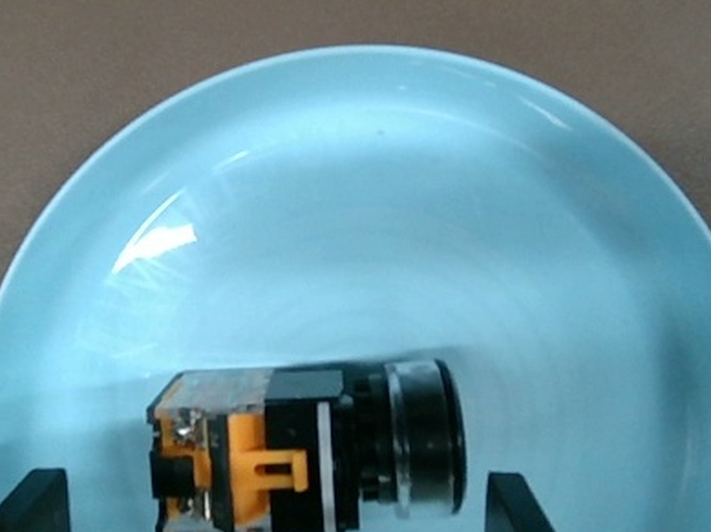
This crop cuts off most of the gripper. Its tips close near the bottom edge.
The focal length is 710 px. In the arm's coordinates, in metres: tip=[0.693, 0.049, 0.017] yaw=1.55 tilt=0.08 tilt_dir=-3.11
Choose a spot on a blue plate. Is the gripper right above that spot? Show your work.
Blue plate: pixel (609, 236)
Going straight down, the gripper lands at: (277, 511)
Error right in the image ≈ 0.081 m
Error up in the image ≈ 0.062 m
Image right, in the arm's axes = (cos(yaw), sin(yaw)) = (cos(1.55), sin(1.55)) = (0.021, 1.000)
Image up, in the arm's axes = (-sin(yaw), cos(yaw)) = (-1.000, 0.021)
Move = error right × image right + error up × image up = 0.081 × (0.021, 1.000) + 0.062 × (-1.000, 0.021) = (-0.060, 0.082) m
Goal = tip + move = (0.693, 0.049) + (-0.060, 0.082) = (0.633, 0.131) m
Distance to move = √((-0.060)² + 0.082²) = 0.102 m
Lined up (within 0.02 m)? 0.102 ≥ 0.02, so no
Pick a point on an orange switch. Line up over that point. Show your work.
Orange switch: pixel (295, 459)
Going straight down, the gripper lands at: (277, 511)
Error right in the image ≈ 0.005 m
Error up in the image ≈ 0.017 m
Image right, in the arm's axes = (cos(yaw), sin(yaw)) = (cos(1.55), sin(1.55)) = (0.021, 1.000)
Image up, in the arm's axes = (-sin(yaw), cos(yaw)) = (-1.000, 0.021)
Move = error right × image right + error up × image up = 0.005 × (0.021, 1.000) + 0.017 × (-1.000, 0.021) = (-0.017, 0.005) m
Goal = tip + move = (0.693, 0.049) + (-0.017, 0.005) = (0.676, 0.054) m
Distance to move = √((-0.017)² + 0.005²) = 0.018 m
Already lined up (within 0.02 m)? 0.018 < 0.02, so yes
